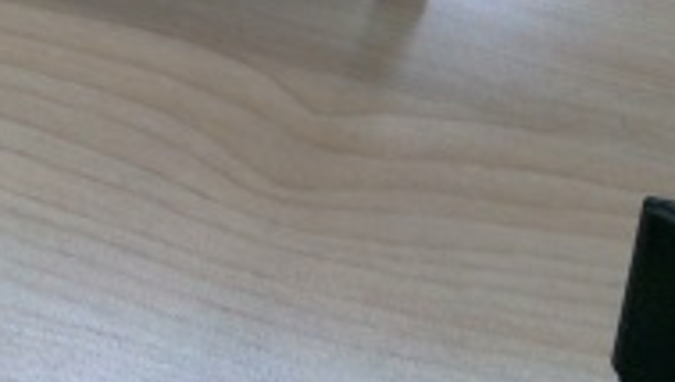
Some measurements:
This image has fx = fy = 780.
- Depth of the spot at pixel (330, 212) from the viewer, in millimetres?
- About 181 millimetres.
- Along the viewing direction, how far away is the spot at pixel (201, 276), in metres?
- 0.165 metres from the camera.
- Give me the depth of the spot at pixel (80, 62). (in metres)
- That's 0.193 metres.
